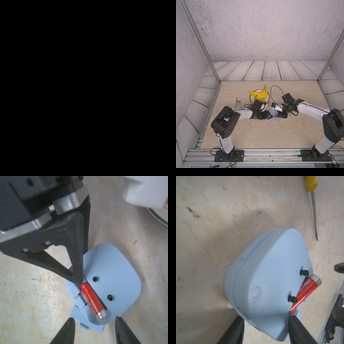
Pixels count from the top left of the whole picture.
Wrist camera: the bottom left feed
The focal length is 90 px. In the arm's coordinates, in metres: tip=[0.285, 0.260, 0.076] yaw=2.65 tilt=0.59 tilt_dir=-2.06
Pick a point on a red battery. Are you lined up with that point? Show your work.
Red battery: pixel (92, 299)
Spot straight below the gripper: (96, 310)
Gap right in the image ≈ -0.005 m
Gap up in the image ≈ 0.012 m
Image right, in the arm's axes = (cos(yaw), sin(yaw)) = (cos(2.65), sin(2.65)) = (-0.882, 0.472)
Image up, in the arm's axes = (-sin(yaw), cos(yaw)) = (-0.472, -0.882)
Move = gap right × image right + gap up × image up = -0.005 × (-0.882, 0.472) + 0.012 × (-0.472, -0.882) = (-0.001, -0.013) m
Target = tip + move = (0.285, 0.260) + (-0.001, -0.013) = (0.284, 0.247) m
Length of the move = √((-0.001)² + (-0.013)²) = 0.013 m
Lined up (within 0.02 m)? 0.013 < 0.02, so yes
